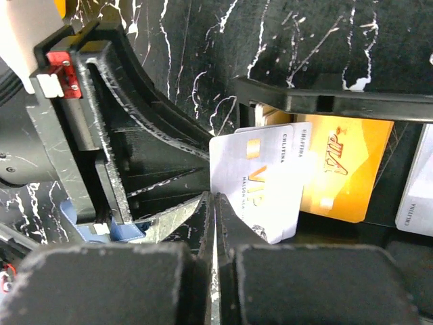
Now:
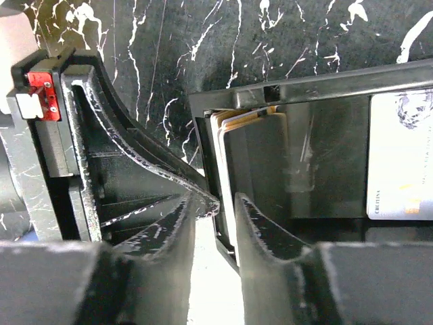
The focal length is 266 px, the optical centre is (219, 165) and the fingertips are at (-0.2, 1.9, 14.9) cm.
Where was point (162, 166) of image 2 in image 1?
[183, 140]
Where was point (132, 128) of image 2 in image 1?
[156, 101]
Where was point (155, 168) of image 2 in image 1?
[176, 142]
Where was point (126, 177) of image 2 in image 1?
[150, 150]
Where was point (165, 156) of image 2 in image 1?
[190, 129]
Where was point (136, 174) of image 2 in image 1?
[159, 147]
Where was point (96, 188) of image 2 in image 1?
[121, 161]
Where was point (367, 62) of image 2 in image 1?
[411, 30]
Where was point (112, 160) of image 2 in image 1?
[135, 134]
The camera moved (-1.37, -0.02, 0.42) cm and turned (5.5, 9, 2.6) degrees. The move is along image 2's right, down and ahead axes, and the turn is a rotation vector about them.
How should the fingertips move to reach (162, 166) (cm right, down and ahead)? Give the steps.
In image 1: (183, 140)
Lens distortion: small
Without the rotation = (183, 140) rotated by (-5.5, -9, -2.6) degrees = (139, 168)
Disparity in x = 139 - 162 = -23 px
Pixels from centre = 139 - 219 = -80 px
Depth = (focal length * move right - pixels from centre * move ahead) / disparity = (266 * (-1.37) - (-80) * 0.42) / (-23) = (-364.42 - (-33.6)) / (-23) = -330.82 / (-23) = 14.4 cm
Right of the camera = (x - centre x) * depth / focal length = (162 - 219) * 14.4 / 266 = -3.1 cm
Down from the camera = (y - centre y) * depth / focal length = (166 - 165) * 14.4 / 266 = 0.1 cm
Offset = (right, down, depth) - fingertips = (-3.1, 0.1, 14.4) - (-0.2, 1.9, 14.9) = (-2.9, -1.8, -0.5) cm
Is that point where the fingertips would close? maybe
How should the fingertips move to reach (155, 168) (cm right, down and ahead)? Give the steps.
In image 1: (176, 142)
Lens distortion: small
Without the rotation = (176, 142) rotated by (-5.5, -9, -2.6) degrees = (131, 170)
Disparity in x = 131 - 155 = -24 px
Pixels from centre = 131 - 219 = -88 px
Depth = (focal length * move right - pixels from centre * move ahead) / disparity = (266 * (-1.37) - (-88) * 0.42) / (-24) = (-364.42 - (-36.96)) / (-24) = -327.46 / (-24) = 13.6 cm
Right of the camera = (x - centre x) * depth / focal length = (155 - 219) * 13.6 / 266 = -3.3 cm
Down from the camera = (y - centre y) * depth / focal length = (168 - 165) * 13.6 / 266 = 0.2 cm
Offset = (right, down, depth) - fingertips = (-3.3, 0.2, 13.6) - (-0.2, 1.9, 14.9) = (-3.1, -1.7, -1.3) cm
Is that point where the fingertips would close? no
